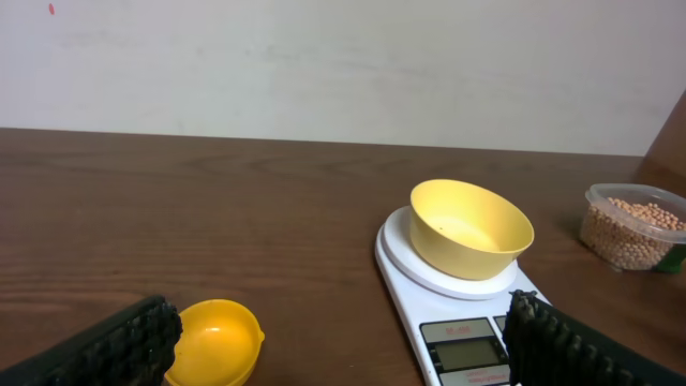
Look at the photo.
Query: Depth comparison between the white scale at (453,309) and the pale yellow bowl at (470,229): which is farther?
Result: The pale yellow bowl.
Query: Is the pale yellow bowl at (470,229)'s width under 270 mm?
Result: Yes.
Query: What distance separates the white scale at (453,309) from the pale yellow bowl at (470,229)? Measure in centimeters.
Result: 10.5 cm.
